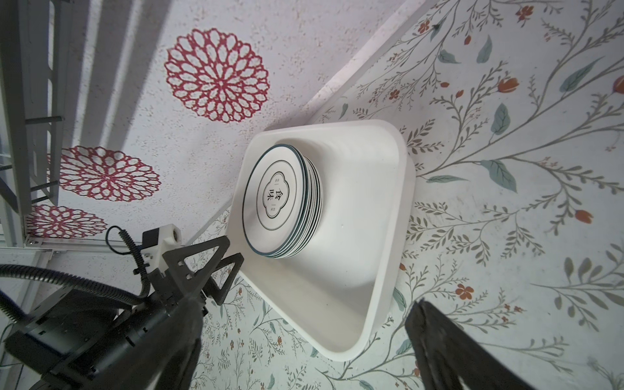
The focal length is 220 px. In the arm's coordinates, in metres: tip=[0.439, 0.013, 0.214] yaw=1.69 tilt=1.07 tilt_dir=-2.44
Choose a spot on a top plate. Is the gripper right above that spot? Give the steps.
Top plate: at (274, 197)
Where the gripper would land: (447, 296)
Gap right in the picture ≈ -0.244 m
Gap up in the picture ≈ 0.148 m
Picture right, in the arm's axes = (cos(yaw), sin(yaw)) = (cos(1.69), sin(1.69)) = (-0.119, 0.993)
Picture up, in the arm's axes = (-sin(yaw), cos(yaw)) = (-0.993, -0.119)
Move = gap right × picture right + gap up × picture up = -0.244 × (-0.119, 0.993) + 0.148 × (-0.993, -0.119) = (-0.118, -0.260) m
Goal = tip + move = (0.439, 0.013) + (-0.118, -0.260) = (0.321, -0.247) m
Distance to move = √((-0.118)² + (-0.260)²) = 0.286 m
Lined up (within 0.02 m)? 0.286 ≥ 0.02, so no
